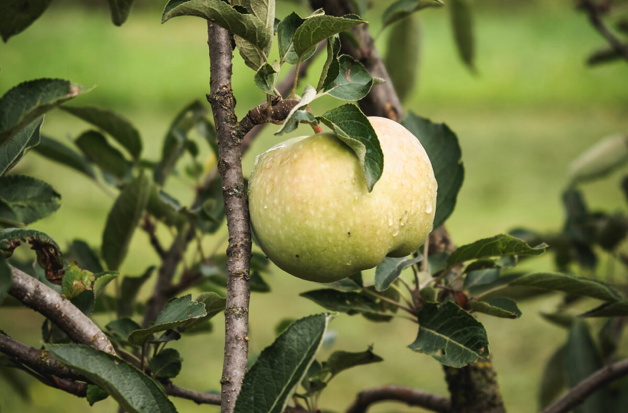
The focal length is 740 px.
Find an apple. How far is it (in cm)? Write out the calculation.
Location: (341, 203)
Endpoints: (250, 220), (435, 186)
Span in pixels = sqrt((435 - 250)^2 + (220 - 186)^2) = 188 px
True span: about 7.6 cm
Distance from the camera = focal length * true span / span in pixels = 740 * 7.6 / 188 = 29.9 cm
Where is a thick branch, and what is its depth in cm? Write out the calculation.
Location: (57, 311)
Endpoints: (11, 268), (114, 353)
Span in pixels = sqrt((114 - 11)^2 + (353 - 268)^2) = 134 px
True span: about 5.4 cm
Distance from the camera = focal length * true span / span in pixels = 740 * 5.4 / 134 = 29.8 cm
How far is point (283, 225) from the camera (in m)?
0.30
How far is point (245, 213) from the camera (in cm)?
30.2
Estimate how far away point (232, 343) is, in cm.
28.1
